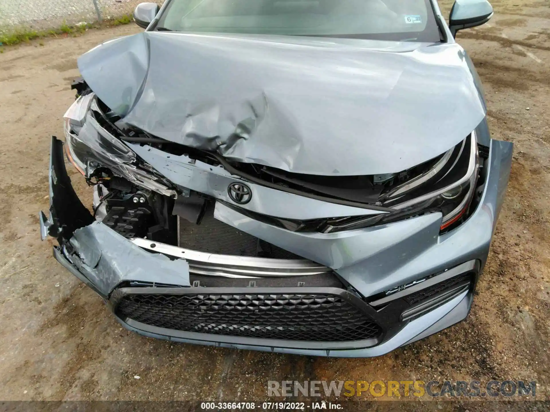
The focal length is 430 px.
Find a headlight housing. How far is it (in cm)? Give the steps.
Position in the image: (428, 191)
Edges: (320, 231), (479, 166)
Apparent span = √((479 − 320)² + (231 − 166)²) = 172 px
Real span ≈ 64.5 cm
Distance = focal length × real span ÷ apparent span = 430 × 64.5 ÷ 172 = 161.2 cm
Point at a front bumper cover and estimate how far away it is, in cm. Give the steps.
Position in the image: (158, 269)
Edges: (56, 256), (475, 275)
Apparent span = √((475 − 56)² + (275 − 256)²) = 419 px
Real span ≈ 162.5 cm
Distance = focal length × real span ÷ apparent span = 430 × 162.5 ÷ 419 = 166.8 cm
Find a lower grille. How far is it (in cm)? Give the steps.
Position in the image: (252, 316)
Edges: (116, 307), (380, 329)
Apparent span = √((380 − 116)² + (329 − 307)²) = 265 px
Real span ≈ 99.8 cm
Distance = focal length × real span ÷ apparent span = 430 × 99.8 ÷ 265 = 161.9 cm
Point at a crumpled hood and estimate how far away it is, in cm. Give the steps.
Position in the image: (292, 97)
Edges: (81, 73), (482, 114)
Apparent span = √((482 − 81)² + (114 − 73)²) = 403 px
Real span ≈ 158.6 cm
Distance = focal length × real span ÷ apparent span = 430 × 158.6 ÷ 403 = 169.2 cm
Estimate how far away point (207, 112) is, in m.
1.68
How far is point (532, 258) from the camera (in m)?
2.39
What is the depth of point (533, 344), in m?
1.97
